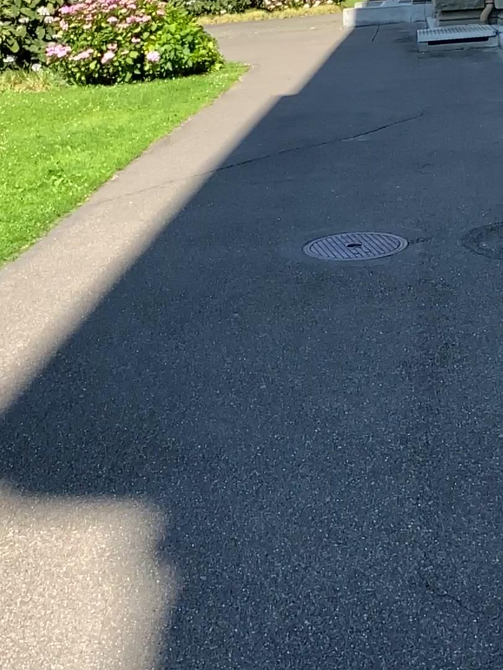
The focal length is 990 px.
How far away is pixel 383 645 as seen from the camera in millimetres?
2307

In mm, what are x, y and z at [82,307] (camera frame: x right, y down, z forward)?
(-789, -128, 4590)

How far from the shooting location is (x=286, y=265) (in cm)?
497

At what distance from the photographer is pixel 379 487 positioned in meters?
2.94

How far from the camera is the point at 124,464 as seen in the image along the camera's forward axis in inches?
125

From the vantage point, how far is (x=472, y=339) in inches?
155

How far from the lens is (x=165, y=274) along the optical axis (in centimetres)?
495

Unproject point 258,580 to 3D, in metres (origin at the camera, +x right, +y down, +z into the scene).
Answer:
(0.02, 0.61, 2.56)

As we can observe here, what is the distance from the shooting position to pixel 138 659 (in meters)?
2.32

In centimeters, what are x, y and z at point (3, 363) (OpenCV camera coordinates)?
(-101, 11, 400)

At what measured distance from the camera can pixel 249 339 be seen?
410 cm

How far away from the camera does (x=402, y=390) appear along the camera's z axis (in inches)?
140
